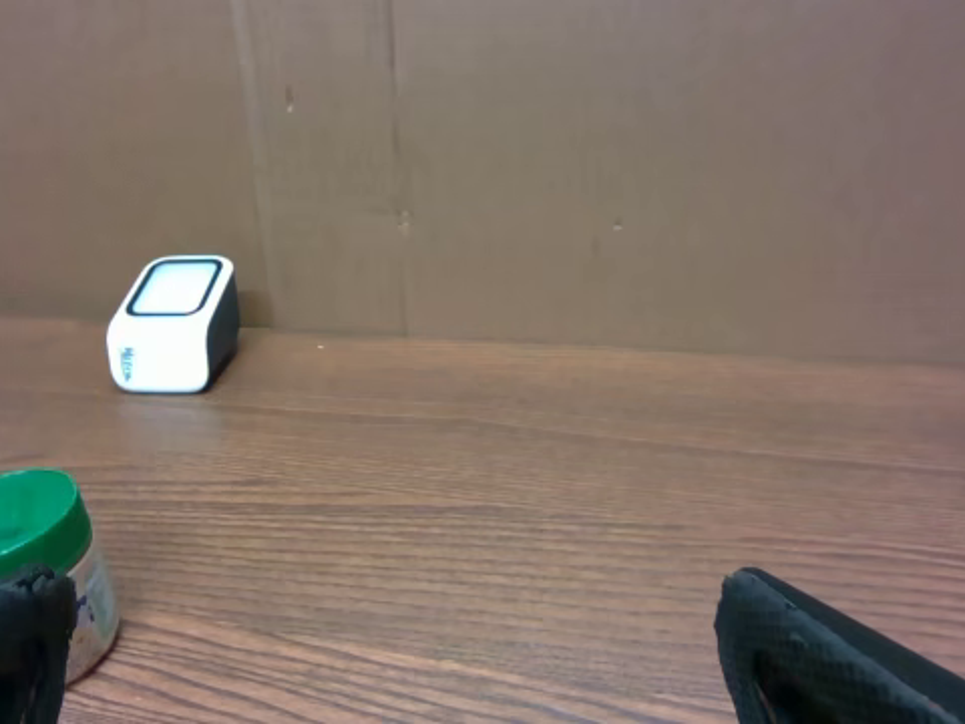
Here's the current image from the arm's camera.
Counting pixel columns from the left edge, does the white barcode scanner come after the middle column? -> no
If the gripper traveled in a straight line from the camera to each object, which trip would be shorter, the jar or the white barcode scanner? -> the jar
